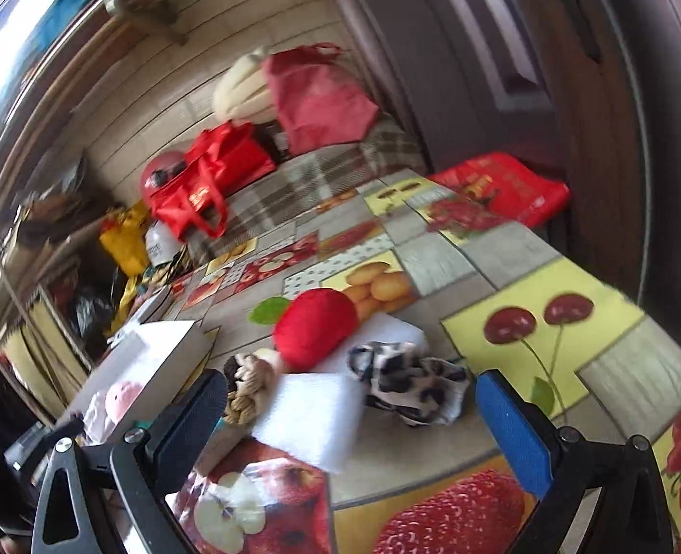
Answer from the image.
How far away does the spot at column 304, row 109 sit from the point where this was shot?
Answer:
0.680 metres
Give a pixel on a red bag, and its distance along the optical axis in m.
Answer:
column 504, row 185, 0.567 metres
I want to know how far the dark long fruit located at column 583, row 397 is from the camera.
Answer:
not in view
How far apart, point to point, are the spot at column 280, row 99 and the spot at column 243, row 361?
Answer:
0.709 metres
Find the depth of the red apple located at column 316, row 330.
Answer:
0.204 metres
